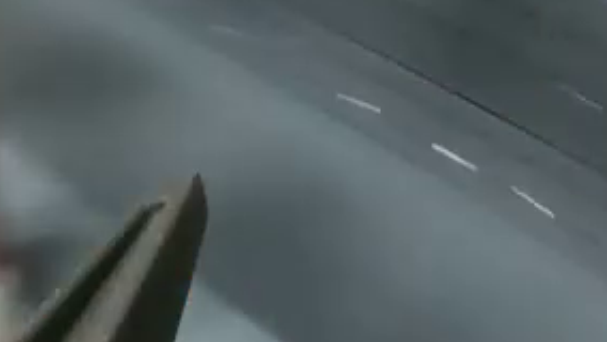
Of the spot at pixel (x=159, y=120) and the spot at pixel (x=509, y=9), is the latter farther from the camera? Yes or no?
no
Can you tell how far the spot at pixel (x=535, y=187) is from the camera in centimeters? Tell me briefly.
Seen from the camera, the spot at pixel (x=535, y=187) lies at a depth of 37.8 cm.
Need depth of the spot at pixel (x=169, y=152) from the camera. Answer in centimeters. Tell me briefly.
The camera is separated from the spot at pixel (x=169, y=152) by 42.3 cm.
Tell me if the spot at pixel (x=90, y=18) is nearer to the camera than 30 cm. Yes or no?
no
The spot at pixel (x=511, y=176) is how far from the camera in centimeters? Tell me briefly.
In this image, the depth of the spot at pixel (x=511, y=176) is roughly 38.6 cm.
